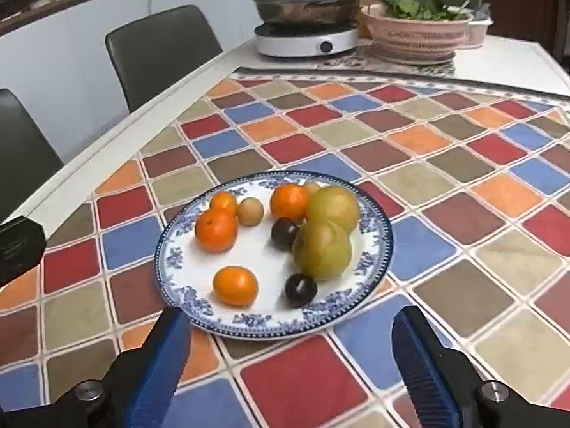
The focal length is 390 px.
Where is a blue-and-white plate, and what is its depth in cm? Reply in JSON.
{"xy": [184, 269], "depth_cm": 33.9}
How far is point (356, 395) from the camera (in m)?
0.240
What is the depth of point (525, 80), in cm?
68.9
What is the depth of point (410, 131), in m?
0.523
